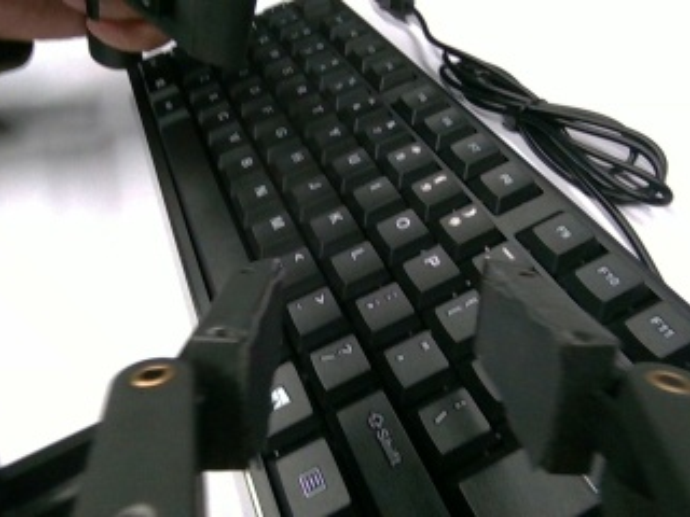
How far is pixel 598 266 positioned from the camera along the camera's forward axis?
0.451 feet

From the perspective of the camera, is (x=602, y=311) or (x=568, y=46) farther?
(x=568, y=46)

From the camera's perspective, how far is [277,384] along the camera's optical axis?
13.3 centimetres

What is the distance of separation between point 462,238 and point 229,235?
8.2 cm

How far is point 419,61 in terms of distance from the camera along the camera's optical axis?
9.93 inches

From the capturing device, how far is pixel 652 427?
2.20 inches

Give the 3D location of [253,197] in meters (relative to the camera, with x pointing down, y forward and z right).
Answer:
(-0.024, 0.179, -0.035)

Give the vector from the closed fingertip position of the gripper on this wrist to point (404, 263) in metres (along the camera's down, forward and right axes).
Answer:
(-0.005, 0.036, 0.012)

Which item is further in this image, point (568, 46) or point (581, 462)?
point (568, 46)

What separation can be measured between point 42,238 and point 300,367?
0.486 ft

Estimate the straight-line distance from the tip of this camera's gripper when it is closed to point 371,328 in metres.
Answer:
0.03

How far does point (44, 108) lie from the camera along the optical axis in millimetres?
276

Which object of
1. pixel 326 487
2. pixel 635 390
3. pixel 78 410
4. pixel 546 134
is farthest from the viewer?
pixel 546 134

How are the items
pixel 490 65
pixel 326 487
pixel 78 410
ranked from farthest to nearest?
pixel 490 65, pixel 78 410, pixel 326 487

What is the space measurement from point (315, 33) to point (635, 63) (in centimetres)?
15.8

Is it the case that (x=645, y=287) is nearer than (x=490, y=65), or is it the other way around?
(x=645, y=287)

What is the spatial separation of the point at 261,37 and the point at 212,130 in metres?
0.07

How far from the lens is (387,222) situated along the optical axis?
0.525 ft

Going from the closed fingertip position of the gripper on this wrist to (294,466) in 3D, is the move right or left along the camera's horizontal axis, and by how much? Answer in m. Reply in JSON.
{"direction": "left", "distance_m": 0.019}

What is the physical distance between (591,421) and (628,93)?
0.20m

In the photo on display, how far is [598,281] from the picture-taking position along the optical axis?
0.14m

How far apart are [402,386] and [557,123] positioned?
137 mm

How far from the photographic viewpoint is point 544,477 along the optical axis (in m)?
0.11

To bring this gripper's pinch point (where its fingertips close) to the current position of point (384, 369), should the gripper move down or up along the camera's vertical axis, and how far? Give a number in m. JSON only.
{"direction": "down", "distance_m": 0.025}

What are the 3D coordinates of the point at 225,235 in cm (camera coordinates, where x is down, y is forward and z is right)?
(-0.8, 17.1, -4.4)

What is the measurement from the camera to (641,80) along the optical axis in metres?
0.22

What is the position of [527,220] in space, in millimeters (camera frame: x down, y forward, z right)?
(-12, 155, 60)
